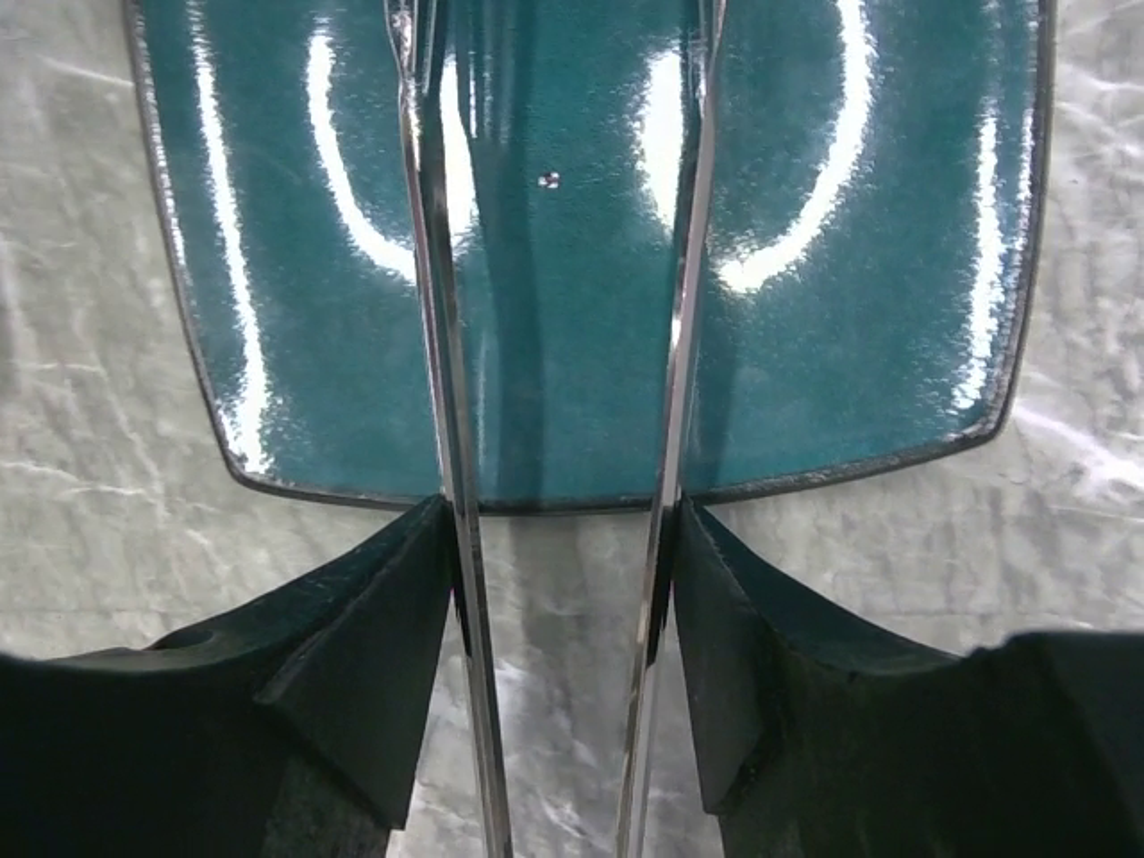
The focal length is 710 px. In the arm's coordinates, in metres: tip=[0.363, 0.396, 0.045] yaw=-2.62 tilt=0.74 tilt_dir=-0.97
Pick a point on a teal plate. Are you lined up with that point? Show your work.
Teal plate: at (883, 124)
Going straight down, the gripper lands at: (564, 501)
Gap right in the picture ≈ 0.065 m
Gap up in the picture ≈ 0.079 m
Picture right, in the arm's axes = (cos(yaw), sin(yaw)) = (cos(-2.62), sin(-2.62)) = (-0.867, -0.498)
Picture up, in the arm's axes = (-sin(yaw), cos(yaw)) = (0.498, -0.867)
Move = gap right * picture right + gap up * picture up = 0.065 * (-0.867, -0.498) + 0.079 * (0.498, -0.867) = (-0.017, -0.101) m
Target = tip + move = (0.363, 0.396) + (-0.017, -0.101) = (0.346, 0.295) m
Distance to move = sqrt((-0.017)^2 + (-0.101)^2) = 0.102 m
Lined up (within 0.02 m)? 0.102 >= 0.02, so no
